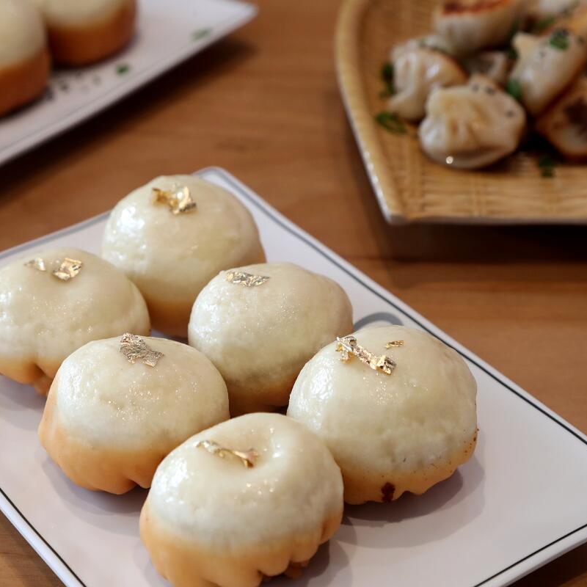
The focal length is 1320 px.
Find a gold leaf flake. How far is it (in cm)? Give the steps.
Location: (227, 453)
Opposite edges: (197, 442), (255, 458)
Apparent size = sqrt((255 - 197)^2 + (458 - 442)^2) = 60 px
Physical size ≈ 1.8 cm
Depth = focal length * physical size / apparent size = 1320 * 1.8 / 60 = 39.6 cm
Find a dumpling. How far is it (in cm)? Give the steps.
Location: (471, 124)
Opposite edges: (419, 136), (524, 113)
Apparent size = sqrt((524 - 419)^2 + (136 - 113)^2) = 107 px
Physical size ≈ 4.5 cm
Depth = focal length * physical size / apparent size = 1320 * 4.5 / 107 = 55.5 cm
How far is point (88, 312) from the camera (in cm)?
44.1
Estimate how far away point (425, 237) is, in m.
0.546
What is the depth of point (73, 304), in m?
0.443
